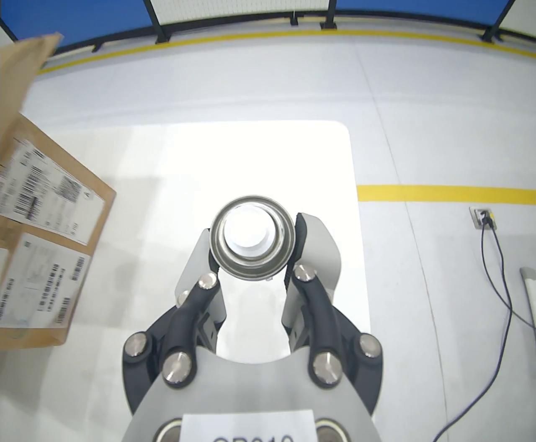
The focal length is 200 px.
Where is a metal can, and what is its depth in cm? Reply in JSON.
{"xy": [252, 234], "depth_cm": 8.7}
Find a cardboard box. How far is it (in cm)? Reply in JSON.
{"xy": [55, 206], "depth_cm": 23.0}
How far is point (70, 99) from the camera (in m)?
1.488
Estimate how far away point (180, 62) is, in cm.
156.4
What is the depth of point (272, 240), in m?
0.090
